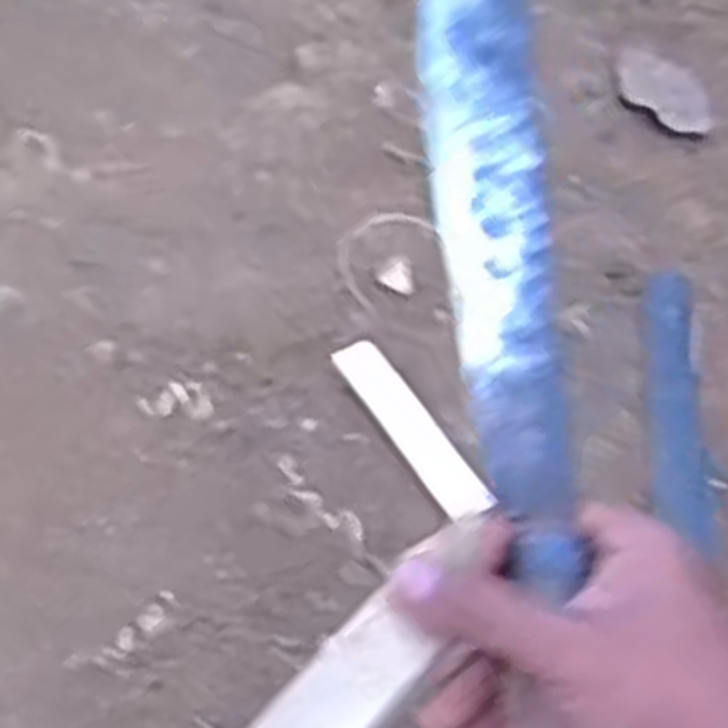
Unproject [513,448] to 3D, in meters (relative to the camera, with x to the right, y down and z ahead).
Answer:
(0.050, 0.028, 0.447)

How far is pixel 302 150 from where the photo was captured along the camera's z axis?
3.548 feet

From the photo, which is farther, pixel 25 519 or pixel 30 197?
pixel 30 197

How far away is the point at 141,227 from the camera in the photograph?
1.041 metres

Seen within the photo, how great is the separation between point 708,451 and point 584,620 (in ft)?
1.730

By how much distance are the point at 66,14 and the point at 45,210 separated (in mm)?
227

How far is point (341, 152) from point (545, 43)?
201 mm

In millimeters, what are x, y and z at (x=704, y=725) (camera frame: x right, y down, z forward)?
(98, 104, 380)

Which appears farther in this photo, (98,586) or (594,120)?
(594,120)

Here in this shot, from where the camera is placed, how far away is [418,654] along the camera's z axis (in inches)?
16.19

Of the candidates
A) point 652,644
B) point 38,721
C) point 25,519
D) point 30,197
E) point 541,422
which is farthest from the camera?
point 30,197

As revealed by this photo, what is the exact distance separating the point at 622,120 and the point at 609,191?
0.252 ft

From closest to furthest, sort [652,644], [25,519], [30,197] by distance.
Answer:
[652,644], [25,519], [30,197]

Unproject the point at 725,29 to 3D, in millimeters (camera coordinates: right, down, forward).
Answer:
(308, -285, 1146)

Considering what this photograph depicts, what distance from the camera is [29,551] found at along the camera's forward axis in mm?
885

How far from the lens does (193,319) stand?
0.987 metres

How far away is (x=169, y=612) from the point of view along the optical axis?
853 millimetres

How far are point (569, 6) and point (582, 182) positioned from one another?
18.6cm

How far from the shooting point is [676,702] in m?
0.380

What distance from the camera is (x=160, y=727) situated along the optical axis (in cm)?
81.1

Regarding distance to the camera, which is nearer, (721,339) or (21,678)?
(21,678)

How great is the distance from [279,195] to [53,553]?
1.110ft

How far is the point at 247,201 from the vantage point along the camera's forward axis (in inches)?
41.54
